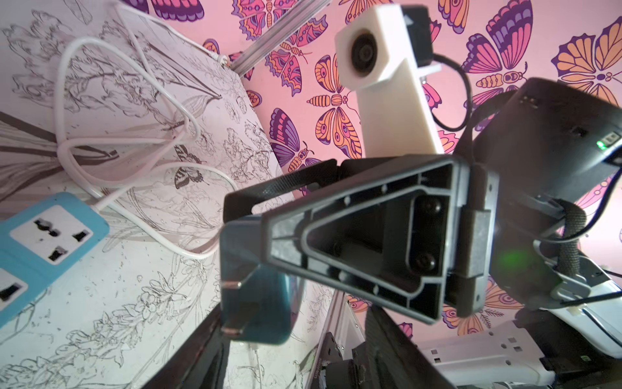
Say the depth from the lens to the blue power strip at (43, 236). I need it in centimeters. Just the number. 16.2
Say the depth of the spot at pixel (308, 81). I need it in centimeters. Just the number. 66.5
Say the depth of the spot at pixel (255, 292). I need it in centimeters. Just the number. 7.5
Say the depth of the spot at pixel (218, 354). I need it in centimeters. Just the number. 8.1
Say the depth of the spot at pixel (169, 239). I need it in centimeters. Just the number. 27.9
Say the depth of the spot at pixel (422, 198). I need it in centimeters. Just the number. 9.0
